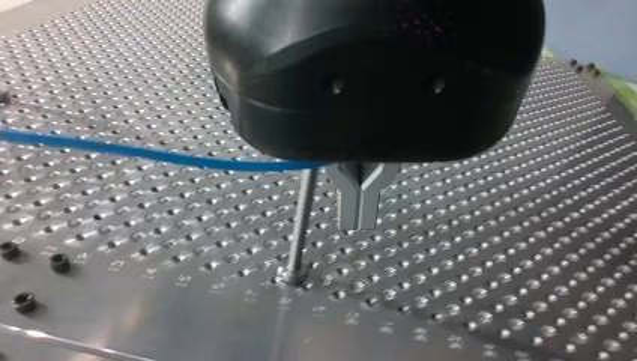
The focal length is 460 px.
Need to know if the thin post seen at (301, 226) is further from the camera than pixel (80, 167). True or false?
false
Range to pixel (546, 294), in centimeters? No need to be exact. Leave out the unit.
31
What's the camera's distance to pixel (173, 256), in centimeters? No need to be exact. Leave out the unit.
28
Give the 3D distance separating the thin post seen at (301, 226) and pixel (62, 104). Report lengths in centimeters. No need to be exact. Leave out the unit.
27
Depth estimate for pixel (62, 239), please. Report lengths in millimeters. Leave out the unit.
275
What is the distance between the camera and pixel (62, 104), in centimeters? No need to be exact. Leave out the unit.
40
